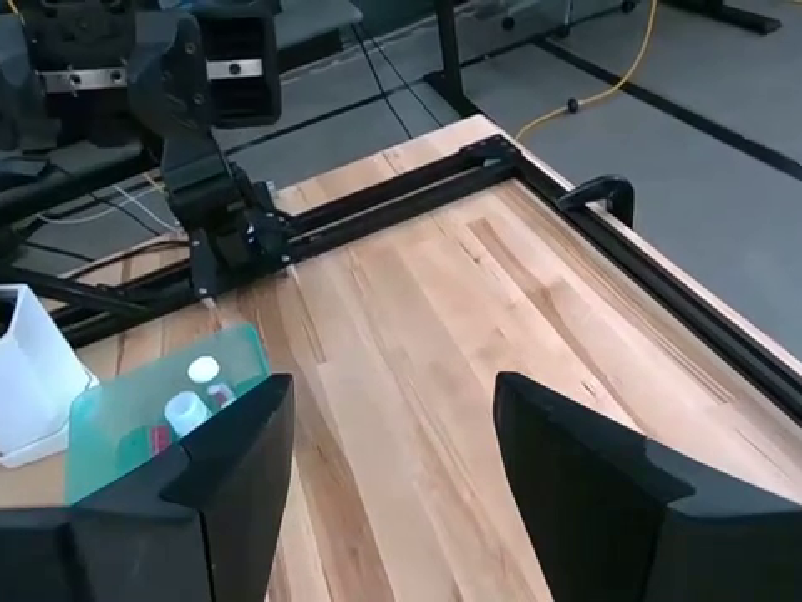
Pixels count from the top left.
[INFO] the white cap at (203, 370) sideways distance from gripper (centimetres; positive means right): -14
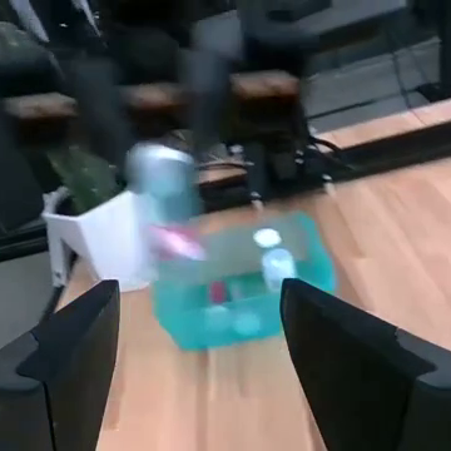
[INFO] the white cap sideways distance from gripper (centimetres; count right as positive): +10
